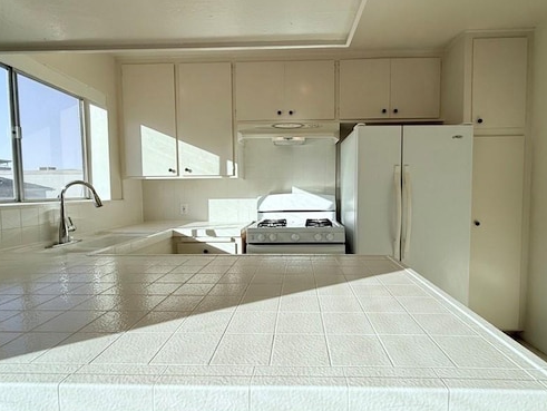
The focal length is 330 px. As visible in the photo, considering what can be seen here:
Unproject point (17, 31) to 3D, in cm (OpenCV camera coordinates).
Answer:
(-70, -48, 94)

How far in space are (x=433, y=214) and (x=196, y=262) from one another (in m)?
1.77

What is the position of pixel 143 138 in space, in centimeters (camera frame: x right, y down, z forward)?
(-111, -57, 287)

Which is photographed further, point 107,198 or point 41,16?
point 107,198

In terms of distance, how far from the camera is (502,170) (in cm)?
245

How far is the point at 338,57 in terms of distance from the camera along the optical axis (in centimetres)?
270

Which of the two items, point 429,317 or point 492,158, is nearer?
point 429,317

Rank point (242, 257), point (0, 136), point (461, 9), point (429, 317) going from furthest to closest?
point (461, 9)
point (0, 136)
point (242, 257)
point (429, 317)

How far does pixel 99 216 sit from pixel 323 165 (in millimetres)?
1874

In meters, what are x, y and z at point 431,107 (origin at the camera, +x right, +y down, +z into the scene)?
(1.34, -0.83, 2.70)

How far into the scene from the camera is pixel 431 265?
227 centimetres

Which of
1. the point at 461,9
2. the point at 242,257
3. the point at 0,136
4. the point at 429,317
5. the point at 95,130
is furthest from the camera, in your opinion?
the point at 95,130

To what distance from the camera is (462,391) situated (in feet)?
1.48

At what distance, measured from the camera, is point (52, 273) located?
1.10 m

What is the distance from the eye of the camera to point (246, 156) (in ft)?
10.1

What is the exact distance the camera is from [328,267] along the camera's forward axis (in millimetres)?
1127

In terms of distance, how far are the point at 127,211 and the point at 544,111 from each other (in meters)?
3.37

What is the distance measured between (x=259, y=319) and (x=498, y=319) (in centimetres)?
268

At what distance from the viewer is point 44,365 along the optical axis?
544 millimetres

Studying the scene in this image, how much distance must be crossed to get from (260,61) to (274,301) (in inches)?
95.8

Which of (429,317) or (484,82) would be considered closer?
(429,317)

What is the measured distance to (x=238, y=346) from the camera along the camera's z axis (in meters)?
0.58

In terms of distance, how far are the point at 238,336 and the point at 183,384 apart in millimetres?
146
